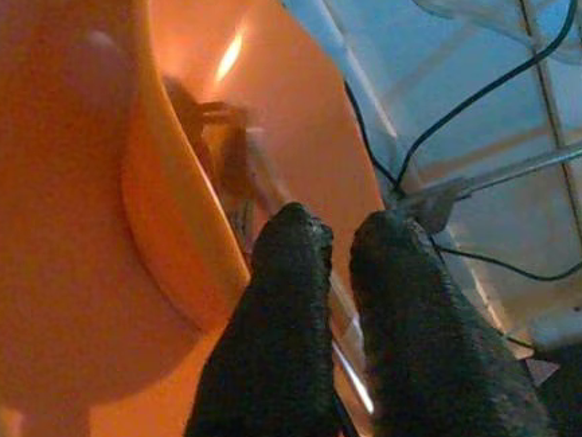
Query: Am I right that the surface at <299, 124> is closer to the camera than the surface at <551, 162>, or not? Reply YES or NO.
Result: YES
Query: Judging from the image, how far is the surface at <375, 226> from the surface at <12, 395> (cm)? Just the number.
Result: 8.7
Query: Do you think the surface at <375, 226> or the surface at <102, 410> is closer to the camera?
Result: surface at <375, 226>
Query: At what distance from the camera does the surface at <7, 279> appear (cm)? Just the number.
Result: 12.6
Query: Does the surface at <12, 395> or the surface at <485, 359> sit farther from the camera?
Result: surface at <12, 395>
